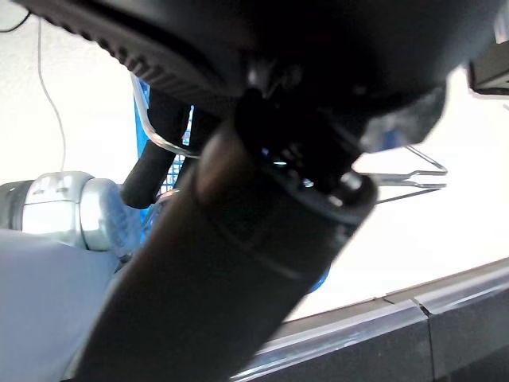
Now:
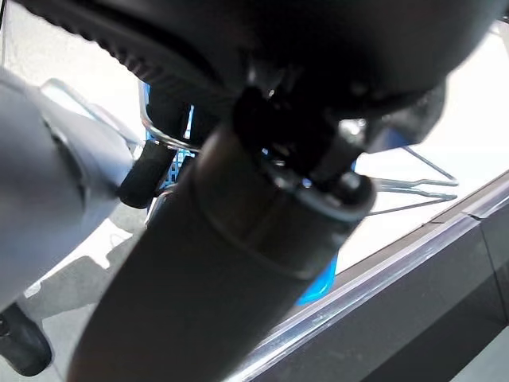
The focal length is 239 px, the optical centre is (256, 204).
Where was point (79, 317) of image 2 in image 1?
out of view
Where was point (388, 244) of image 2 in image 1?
[321, 313]
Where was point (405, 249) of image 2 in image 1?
[333, 325]
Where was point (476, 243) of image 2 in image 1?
[418, 340]
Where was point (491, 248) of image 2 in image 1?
[436, 351]
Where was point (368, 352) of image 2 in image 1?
out of view
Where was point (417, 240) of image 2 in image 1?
[351, 318]
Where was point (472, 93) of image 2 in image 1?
[465, 166]
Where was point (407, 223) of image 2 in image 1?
[350, 293]
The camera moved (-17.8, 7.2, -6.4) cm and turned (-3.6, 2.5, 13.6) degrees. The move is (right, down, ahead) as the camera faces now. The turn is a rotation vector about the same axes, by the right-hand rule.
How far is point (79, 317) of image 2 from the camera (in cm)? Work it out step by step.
In image 1: out of view, so can't triangulate
Depth by eye ~ 46.1 cm
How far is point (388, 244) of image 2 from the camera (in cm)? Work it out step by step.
In image 1: (321, 313)
Lens distortion: small
Corrected for the turn = (321, 313) rotated by (3.6, -2.5, -13.6) degrees = (330, 278)
Parallax in x = 330 - 388 = -58 px
Pixels from centre = 330 - 256 = 74 px
Depth = (focal length * move right - pixels from centre * move ahead) / parallax = (239 * (-17.8) - 74 * (-6.4)) / (-58) = (-4254.2 - (-473.6)) / (-58) = -3780.6 / (-58) = 65.2 cm
